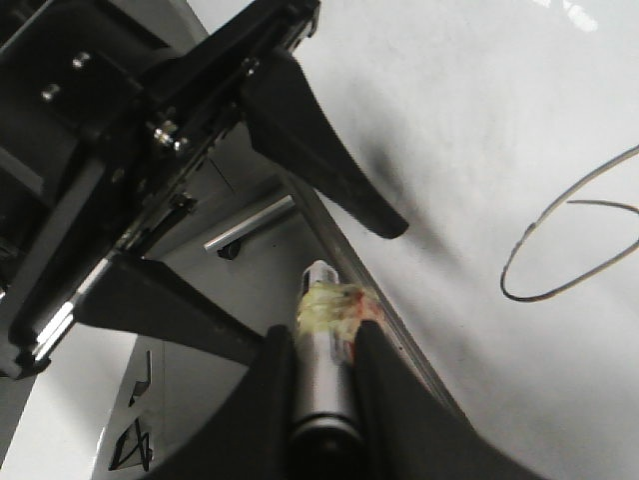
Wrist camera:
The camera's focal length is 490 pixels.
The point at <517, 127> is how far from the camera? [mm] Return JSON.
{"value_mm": 217}
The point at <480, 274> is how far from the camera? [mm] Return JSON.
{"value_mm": 237}
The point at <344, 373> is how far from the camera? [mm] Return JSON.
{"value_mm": 99}
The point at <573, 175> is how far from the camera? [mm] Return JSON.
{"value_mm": 198}
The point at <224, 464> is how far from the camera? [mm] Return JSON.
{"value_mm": 64}
